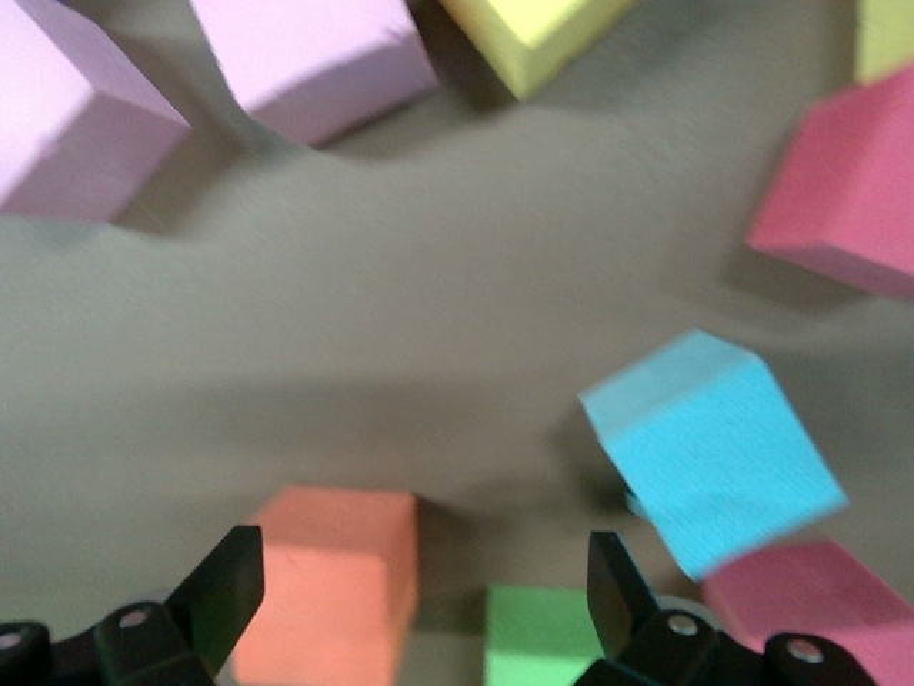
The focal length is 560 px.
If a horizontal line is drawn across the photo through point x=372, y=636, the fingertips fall above it.
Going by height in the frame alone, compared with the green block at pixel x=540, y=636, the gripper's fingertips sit higher.
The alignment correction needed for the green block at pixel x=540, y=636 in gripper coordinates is 0.042 m right and 0.059 m down.
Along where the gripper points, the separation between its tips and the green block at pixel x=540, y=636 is 0.053 m.
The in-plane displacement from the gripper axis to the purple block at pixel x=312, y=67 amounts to 0.039 m left and 0.152 m up.
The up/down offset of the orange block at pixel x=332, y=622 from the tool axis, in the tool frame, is 0.044 m down.
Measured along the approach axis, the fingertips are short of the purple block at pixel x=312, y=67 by 0.029 m.
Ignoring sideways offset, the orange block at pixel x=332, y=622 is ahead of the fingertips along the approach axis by 0.038 m.
